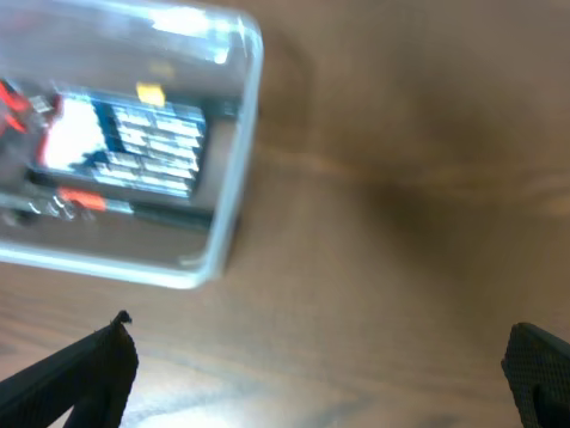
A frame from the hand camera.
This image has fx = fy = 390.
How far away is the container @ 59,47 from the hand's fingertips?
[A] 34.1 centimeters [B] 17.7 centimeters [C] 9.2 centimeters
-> [A] 34.1 centimeters
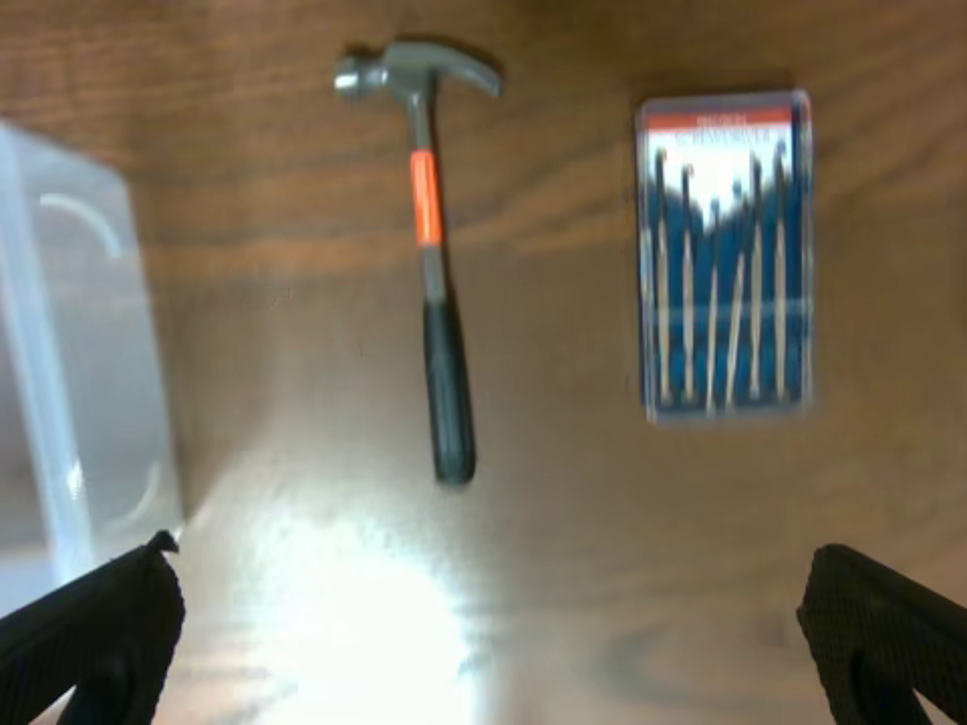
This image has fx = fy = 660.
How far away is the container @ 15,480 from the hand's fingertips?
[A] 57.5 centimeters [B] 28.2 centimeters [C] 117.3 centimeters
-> [B] 28.2 centimeters
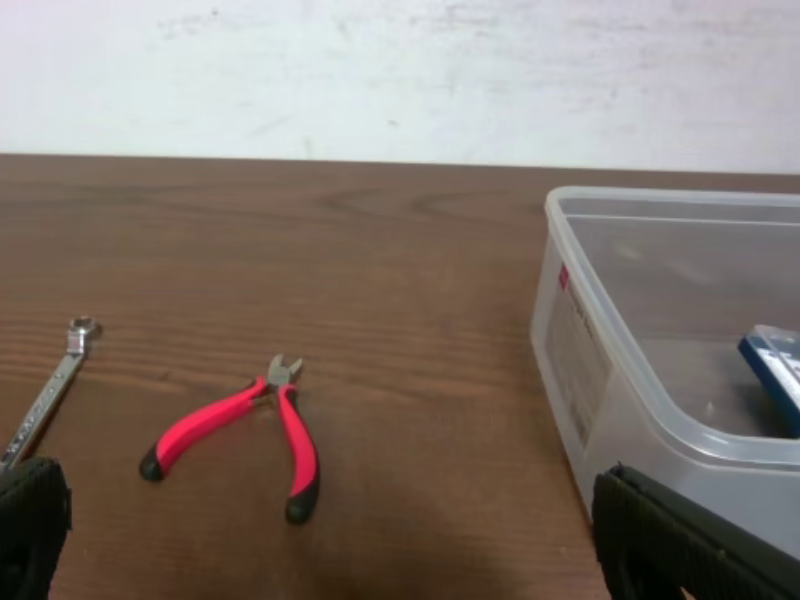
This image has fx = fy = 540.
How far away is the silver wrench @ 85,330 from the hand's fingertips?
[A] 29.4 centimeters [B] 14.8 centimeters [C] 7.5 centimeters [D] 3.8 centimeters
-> [A] 29.4 centimeters
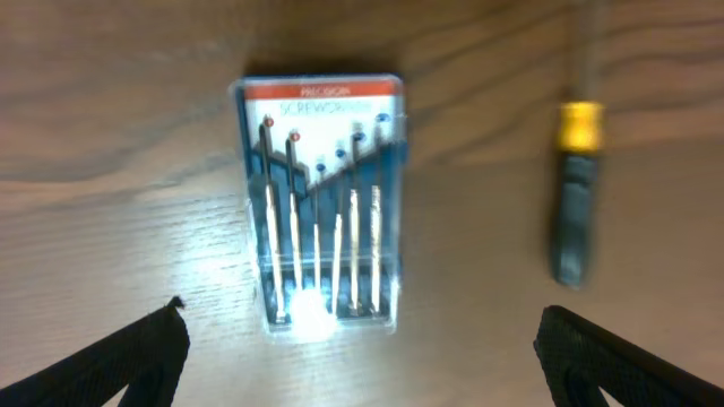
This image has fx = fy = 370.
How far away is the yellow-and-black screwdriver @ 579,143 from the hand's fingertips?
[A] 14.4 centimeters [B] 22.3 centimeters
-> [A] 14.4 centimeters
